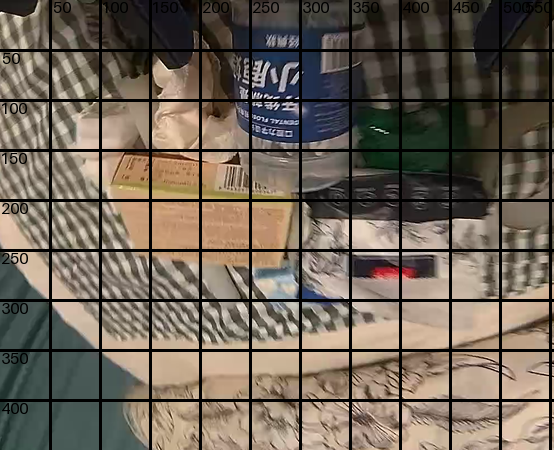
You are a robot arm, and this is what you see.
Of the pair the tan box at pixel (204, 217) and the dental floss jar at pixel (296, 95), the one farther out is the tan box.
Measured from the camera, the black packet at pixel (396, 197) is 180 mm away.
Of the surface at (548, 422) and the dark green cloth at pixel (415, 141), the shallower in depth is the dark green cloth at pixel (415, 141).
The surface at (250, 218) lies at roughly 193 mm from the camera.
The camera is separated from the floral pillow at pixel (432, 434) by 292 mm.
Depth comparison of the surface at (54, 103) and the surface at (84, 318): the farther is the surface at (84, 318).
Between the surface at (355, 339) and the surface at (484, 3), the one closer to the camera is the surface at (484, 3).
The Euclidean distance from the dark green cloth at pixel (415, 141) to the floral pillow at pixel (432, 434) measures 312 mm.
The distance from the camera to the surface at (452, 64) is 154 mm.
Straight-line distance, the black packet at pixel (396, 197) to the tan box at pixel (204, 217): 108 mm.
